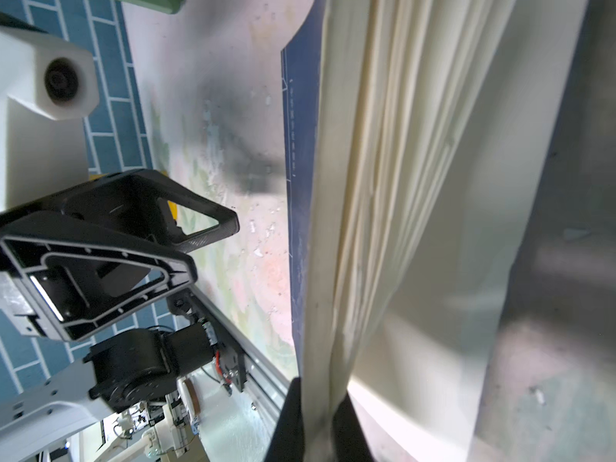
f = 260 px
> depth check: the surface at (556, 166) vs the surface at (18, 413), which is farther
surface at (18, 413)
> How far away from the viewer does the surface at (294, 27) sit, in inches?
6.5
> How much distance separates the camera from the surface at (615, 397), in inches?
3.2
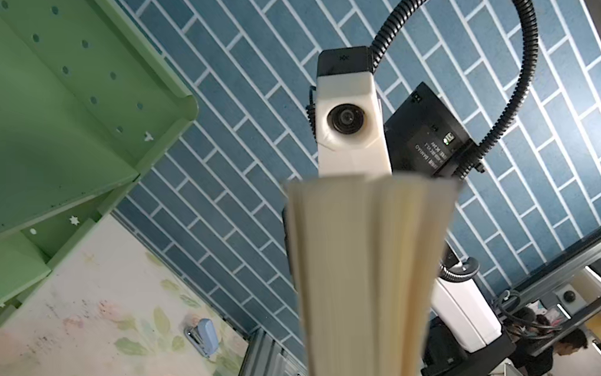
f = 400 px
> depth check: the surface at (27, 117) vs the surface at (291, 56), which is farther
surface at (291, 56)
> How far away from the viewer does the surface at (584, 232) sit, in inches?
29.5
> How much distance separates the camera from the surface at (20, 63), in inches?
15.0
